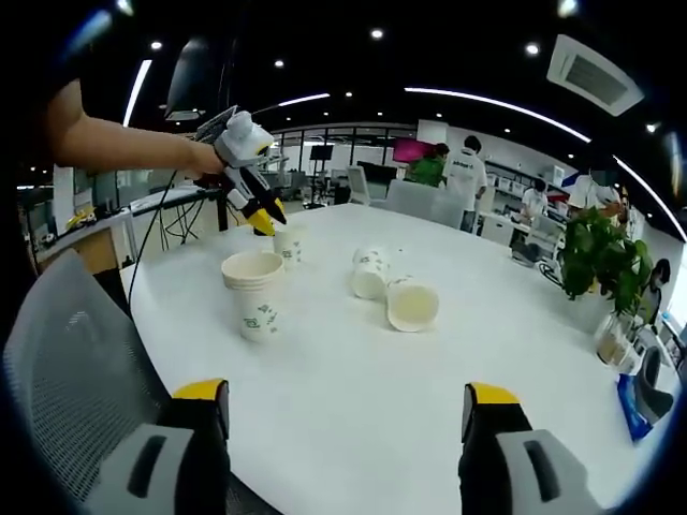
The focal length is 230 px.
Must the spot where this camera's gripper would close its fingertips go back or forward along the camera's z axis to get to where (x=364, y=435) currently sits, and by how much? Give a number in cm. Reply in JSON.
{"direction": "forward", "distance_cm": 4.3}

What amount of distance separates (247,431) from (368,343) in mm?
184

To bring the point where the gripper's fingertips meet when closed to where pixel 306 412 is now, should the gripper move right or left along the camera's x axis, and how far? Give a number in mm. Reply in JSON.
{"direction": "left", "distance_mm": 48}

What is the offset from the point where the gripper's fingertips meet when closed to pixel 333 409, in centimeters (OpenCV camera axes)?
(-2.3, 7.4, 6.7)

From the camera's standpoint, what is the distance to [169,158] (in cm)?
22.7

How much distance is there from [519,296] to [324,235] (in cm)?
58.0

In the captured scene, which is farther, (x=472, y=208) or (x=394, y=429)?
(x=472, y=208)

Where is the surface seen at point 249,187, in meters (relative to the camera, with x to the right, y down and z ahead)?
(-0.159, -0.150, 0.332)

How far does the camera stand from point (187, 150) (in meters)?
0.242

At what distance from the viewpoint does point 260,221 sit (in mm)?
332

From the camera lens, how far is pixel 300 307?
0.342 metres

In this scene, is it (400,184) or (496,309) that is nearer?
(496,309)

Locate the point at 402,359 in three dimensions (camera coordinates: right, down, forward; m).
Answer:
(0.071, 0.103, 0.263)

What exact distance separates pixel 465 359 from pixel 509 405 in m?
0.223

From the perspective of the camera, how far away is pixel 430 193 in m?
1.099

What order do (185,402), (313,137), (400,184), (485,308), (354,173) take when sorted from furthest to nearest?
(313,137)
(354,173)
(400,184)
(485,308)
(185,402)

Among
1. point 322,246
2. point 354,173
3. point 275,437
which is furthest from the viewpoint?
point 354,173

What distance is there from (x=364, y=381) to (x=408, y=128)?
18.684 ft

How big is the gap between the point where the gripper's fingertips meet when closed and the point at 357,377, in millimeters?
121

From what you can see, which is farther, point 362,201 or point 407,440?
point 362,201

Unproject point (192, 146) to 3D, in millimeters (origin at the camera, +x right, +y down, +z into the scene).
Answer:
(-235, -202, 246)

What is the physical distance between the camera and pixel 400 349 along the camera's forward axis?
0.280m

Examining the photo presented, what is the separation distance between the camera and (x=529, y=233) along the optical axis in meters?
1.995

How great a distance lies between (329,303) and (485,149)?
521.4cm

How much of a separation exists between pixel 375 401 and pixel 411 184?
1192 millimetres

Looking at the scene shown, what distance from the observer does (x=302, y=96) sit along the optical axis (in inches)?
136.23

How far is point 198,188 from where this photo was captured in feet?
1.647
